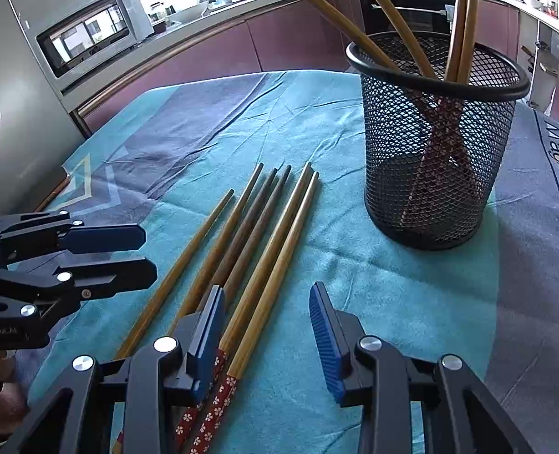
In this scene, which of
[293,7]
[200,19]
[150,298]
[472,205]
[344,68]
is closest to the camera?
[472,205]

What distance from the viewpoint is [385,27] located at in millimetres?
1643

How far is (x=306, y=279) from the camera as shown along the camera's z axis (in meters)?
0.151

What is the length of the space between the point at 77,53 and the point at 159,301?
85.6 cm

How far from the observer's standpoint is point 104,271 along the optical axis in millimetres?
121

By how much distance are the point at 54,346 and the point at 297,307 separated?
7.45 inches

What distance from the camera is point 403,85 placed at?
0.083m

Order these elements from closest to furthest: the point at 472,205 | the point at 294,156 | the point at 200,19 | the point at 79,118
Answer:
the point at 472,205 → the point at 294,156 → the point at 79,118 → the point at 200,19

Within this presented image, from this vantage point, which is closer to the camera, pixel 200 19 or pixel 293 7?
pixel 200 19

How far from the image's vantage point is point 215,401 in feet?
0.371

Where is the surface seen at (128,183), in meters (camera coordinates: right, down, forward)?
(-0.159, -0.046, 0.261)

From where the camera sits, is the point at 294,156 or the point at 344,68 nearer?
the point at 294,156

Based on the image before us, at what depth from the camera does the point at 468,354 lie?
0.101 metres

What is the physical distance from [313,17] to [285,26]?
0.376m

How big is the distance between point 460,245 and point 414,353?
7.0cm

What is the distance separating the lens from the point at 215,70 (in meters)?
0.820

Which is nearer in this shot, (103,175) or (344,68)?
(103,175)

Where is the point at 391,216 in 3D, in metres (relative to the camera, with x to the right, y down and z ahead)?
(0.062, -0.006, 0.147)

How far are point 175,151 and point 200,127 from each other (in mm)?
46

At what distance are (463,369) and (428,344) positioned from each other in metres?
0.053

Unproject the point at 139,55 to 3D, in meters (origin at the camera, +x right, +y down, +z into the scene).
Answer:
(-0.366, -0.459, 0.572)

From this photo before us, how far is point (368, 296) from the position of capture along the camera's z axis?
0.445 feet

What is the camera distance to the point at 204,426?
0.104 meters
